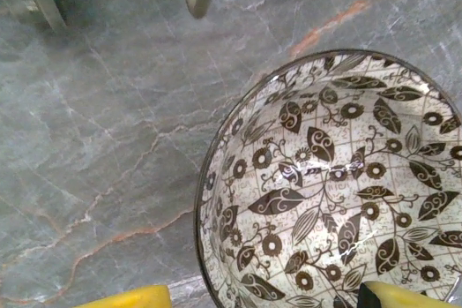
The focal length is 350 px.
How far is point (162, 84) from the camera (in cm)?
15.8
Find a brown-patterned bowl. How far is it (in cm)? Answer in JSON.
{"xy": [339, 183], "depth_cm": 17.6}
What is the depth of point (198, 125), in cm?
16.4
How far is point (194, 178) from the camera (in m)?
0.166
